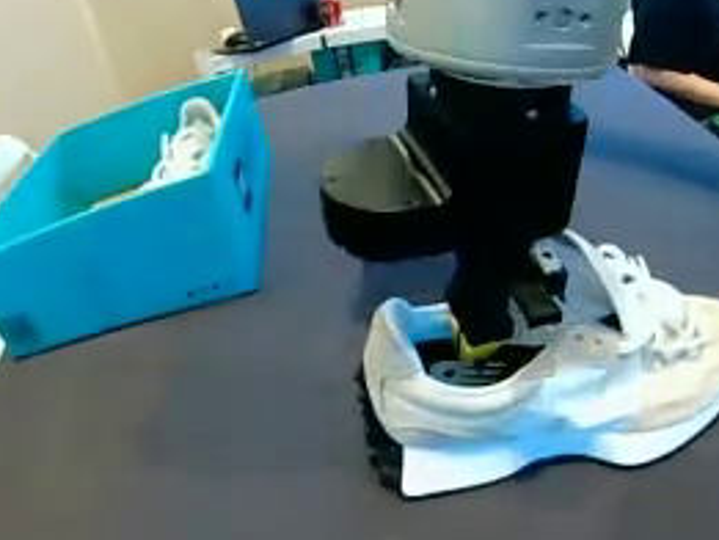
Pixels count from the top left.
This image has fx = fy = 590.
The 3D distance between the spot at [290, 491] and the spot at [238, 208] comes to 30.4 cm.
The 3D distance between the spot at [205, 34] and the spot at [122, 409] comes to 238.7 cm.
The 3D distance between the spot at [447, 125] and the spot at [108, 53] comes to 283.1 cm.
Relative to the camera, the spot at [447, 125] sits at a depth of 23.7 cm.
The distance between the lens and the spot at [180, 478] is 40.5 cm.
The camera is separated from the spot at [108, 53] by 255.5 cm.
